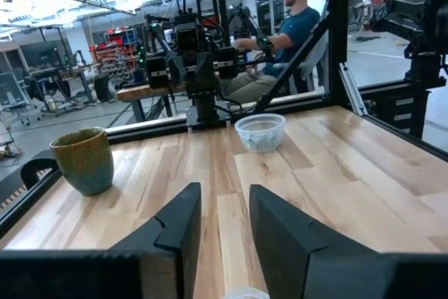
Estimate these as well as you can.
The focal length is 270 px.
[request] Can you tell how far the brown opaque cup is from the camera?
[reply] Maybe 48.3cm.
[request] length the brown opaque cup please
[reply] Approximately 13.4cm.
